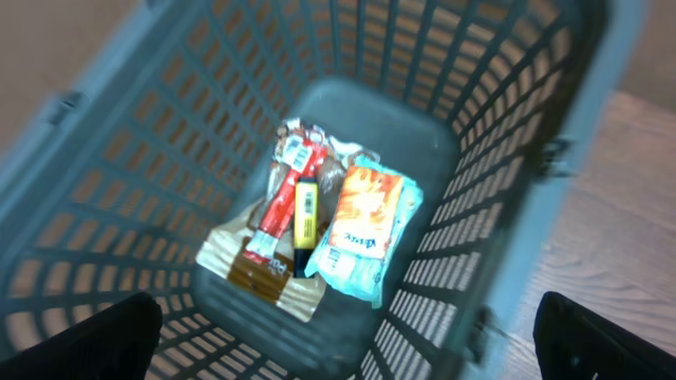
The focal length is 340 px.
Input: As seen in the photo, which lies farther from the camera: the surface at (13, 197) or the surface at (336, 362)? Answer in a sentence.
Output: As for the surface at (13, 197) and the surface at (336, 362), the farther away is the surface at (336, 362).
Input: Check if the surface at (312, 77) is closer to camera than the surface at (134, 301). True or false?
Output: False
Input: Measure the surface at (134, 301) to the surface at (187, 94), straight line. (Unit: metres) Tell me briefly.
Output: Straight-line distance, the surface at (134, 301) to the surface at (187, 94): 0.245m.
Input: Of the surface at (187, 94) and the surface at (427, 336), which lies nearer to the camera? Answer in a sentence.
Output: Depth-wise, of the surface at (187, 94) and the surface at (427, 336), the nearer is the surface at (427, 336).
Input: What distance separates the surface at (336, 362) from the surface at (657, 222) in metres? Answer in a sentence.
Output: As the crow flies, the surface at (336, 362) to the surface at (657, 222) is 0.446m.
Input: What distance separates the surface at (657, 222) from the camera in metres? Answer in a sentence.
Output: Relative to the camera, the surface at (657, 222) sits at a depth of 0.440m.
